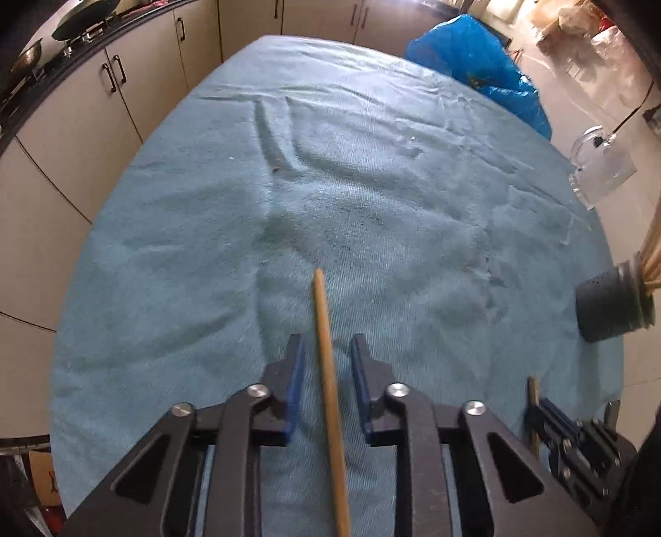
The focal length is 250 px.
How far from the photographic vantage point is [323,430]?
0.386ft

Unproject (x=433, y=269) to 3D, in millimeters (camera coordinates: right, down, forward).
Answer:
(71, -4, 160)

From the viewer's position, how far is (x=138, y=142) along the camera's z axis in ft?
2.253

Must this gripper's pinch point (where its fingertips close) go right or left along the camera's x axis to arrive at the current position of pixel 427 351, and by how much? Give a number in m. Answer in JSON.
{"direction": "right", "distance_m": 0.061}

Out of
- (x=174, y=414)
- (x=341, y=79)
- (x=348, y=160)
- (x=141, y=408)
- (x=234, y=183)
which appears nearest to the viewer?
(x=174, y=414)

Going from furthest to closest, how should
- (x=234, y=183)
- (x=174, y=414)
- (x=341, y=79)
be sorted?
(x=341, y=79), (x=234, y=183), (x=174, y=414)

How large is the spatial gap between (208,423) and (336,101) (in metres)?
0.267

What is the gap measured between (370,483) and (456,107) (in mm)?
405

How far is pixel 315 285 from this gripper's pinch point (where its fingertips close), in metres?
0.033

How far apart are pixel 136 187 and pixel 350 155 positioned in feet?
0.561

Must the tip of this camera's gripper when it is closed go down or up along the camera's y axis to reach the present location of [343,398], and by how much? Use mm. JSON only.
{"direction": "down", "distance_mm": 31}

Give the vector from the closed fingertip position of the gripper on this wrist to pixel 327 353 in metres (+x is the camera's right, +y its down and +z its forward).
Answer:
(0.000, 0.005, -0.003)

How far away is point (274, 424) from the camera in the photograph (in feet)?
0.218

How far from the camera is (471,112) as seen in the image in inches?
10.17

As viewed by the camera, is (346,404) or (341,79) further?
(341,79)

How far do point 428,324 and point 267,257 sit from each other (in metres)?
0.106

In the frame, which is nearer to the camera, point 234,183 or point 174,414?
point 174,414

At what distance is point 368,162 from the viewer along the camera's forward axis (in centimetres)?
18.3

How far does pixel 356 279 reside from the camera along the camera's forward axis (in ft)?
0.489

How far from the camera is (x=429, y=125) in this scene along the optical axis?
22.0 cm

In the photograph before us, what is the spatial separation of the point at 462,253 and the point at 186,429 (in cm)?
19.1

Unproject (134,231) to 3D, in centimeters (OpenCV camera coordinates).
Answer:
(-13.2, -3.1, 13.5)

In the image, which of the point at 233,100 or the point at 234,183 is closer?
the point at 234,183

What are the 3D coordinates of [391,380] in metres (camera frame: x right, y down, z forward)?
(0.023, 0.038, 0.087)

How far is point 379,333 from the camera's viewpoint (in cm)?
14.1

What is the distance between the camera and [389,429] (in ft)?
0.219

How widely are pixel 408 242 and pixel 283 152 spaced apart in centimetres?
11.3
